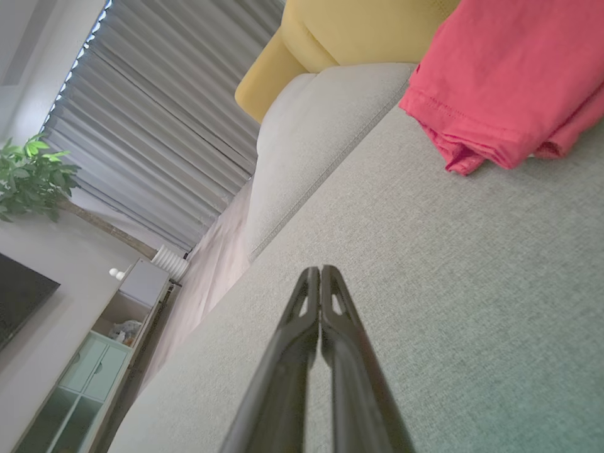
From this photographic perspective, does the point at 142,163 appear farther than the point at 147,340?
Yes

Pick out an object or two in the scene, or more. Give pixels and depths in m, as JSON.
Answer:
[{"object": "garment", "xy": [536, 75], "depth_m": 0.167}, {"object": "plant", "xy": [27, 173], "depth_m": 2.759}]

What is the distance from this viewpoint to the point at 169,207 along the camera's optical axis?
12.821 ft

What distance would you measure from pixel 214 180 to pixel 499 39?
383.0cm

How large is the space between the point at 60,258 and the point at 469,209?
3466mm

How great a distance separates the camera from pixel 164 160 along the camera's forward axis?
3.683 m

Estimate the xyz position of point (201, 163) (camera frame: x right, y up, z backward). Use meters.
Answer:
(-1.166, 0.727, -3.720)

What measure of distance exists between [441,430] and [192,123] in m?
3.830

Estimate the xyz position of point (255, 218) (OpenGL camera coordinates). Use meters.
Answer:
(-0.111, 0.018, -0.746)

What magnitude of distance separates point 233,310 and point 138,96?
12.189ft

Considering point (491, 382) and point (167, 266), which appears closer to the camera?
point (491, 382)

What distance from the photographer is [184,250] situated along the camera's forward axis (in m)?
4.152

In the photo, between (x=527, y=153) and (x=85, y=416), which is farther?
(x=85, y=416)

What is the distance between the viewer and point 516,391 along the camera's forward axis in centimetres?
11.6

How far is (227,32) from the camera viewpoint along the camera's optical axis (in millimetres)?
3212

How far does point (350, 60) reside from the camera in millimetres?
1186

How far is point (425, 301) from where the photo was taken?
17.1 cm

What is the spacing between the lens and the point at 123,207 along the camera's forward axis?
151.91 inches
